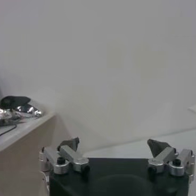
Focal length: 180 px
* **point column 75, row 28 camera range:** 68.5 cm
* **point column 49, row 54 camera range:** 72.4 cm
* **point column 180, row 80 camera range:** 64.0 cm
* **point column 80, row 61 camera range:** 70.3 cm
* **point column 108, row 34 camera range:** 66.5 cm
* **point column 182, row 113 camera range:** 65.9 cm
